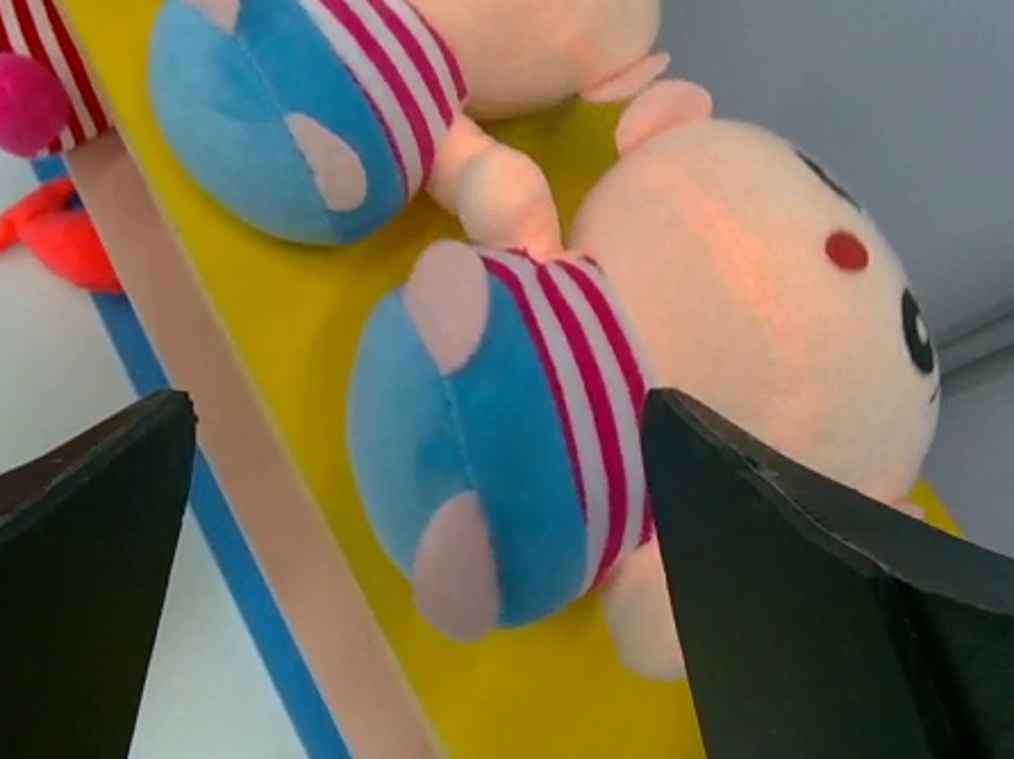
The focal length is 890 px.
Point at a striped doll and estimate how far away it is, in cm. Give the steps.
Position in the image: (724, 276)
Opposite edges: (406, 572), (876, 230)
Size in the image = √((876 - 406)² + (572 - 230)²) = 581 px
Actual size ≈ 14.0 cm
Depth = focal length × actual size / size in the image = 890 × 14.0 / 581 = 21.4 cm
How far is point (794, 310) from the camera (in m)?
0.203
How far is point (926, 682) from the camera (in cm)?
6.6
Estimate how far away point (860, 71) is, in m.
0.501
